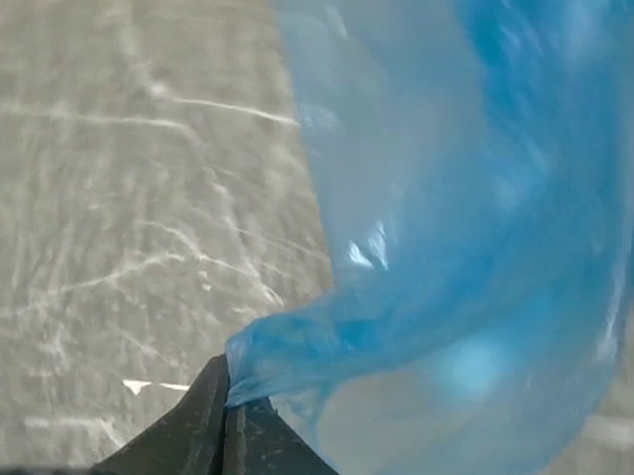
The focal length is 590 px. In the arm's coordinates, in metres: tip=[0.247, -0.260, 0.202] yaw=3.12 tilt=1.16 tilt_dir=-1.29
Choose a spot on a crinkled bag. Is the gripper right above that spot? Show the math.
Crinkled bag: at (478, 89)
Spot straight below the gripper: (463, 399)
Gap right in the picture ≈ 0.019 m
Gap up in the picture ≈ 0.169 m
Picture right, in the arm's axes = (cos(yaw), sin(yaw)) = (cos(3.12), sin(3.12)) = (-1.000, 0.022)
Picture up, in the arm's axes = (-sin(yaw), cos(yaw)) = (-0.022, -1.000)
Move = gap right × picture right + gap up × picture up = 0.019 × (-1.000, 0.022) + 0.169 × (-0.022, -1.000) = (-0.023, -0.169) m
Target = tip + move = (0.247, -0.260) + (-0.023, -0.169) = (0.224, -0.429) m
Length of the move = √((-0.023)² + (-0.169)²) = 0.171 m
Lined up (within 0.02 m)? 0.171 ≥ 0.02, so no
